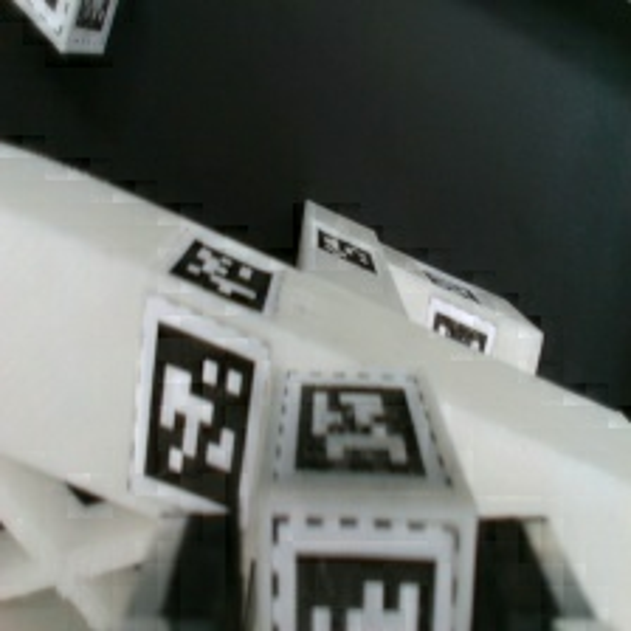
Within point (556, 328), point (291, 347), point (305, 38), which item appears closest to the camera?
point (291, 347)

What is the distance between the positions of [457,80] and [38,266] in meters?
0.148

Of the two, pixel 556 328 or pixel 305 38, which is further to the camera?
pixel 556 328

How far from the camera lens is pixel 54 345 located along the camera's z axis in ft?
0.306

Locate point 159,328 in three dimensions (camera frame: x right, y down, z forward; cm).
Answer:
(-3.3, 0.2, 9.1)

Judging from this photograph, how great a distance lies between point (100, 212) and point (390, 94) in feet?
0.375

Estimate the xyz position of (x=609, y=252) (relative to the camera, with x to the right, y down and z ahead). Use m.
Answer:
(0.123, -0.014, 0.189)

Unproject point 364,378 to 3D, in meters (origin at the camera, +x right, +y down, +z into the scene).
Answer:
(0.008, 0.007, 0.082)

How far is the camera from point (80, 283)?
91 mm

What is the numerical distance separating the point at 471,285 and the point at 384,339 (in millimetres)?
101

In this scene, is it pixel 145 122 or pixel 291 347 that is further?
pixel 145 122

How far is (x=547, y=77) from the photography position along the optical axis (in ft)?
0.581

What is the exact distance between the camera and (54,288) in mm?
91

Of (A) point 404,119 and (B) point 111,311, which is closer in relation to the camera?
(B) point 111,311

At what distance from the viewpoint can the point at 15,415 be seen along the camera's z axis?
9.6 cm

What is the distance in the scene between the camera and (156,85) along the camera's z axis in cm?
17.6

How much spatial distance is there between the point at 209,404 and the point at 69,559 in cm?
4.9

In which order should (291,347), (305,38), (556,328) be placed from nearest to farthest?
(291,347), (305,38), (556,328)

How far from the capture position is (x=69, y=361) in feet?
0.307

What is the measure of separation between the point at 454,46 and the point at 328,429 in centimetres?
13.6

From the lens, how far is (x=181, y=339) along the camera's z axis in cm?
9.2

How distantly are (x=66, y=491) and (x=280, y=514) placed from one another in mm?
89

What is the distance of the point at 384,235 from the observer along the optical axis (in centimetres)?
18.6
